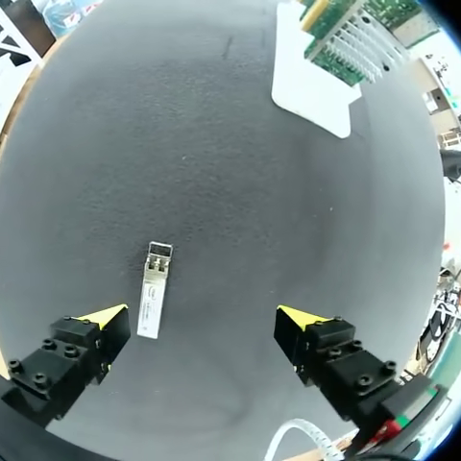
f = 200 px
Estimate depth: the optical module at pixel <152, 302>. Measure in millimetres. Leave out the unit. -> 121
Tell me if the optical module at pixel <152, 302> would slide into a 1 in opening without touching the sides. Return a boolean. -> True
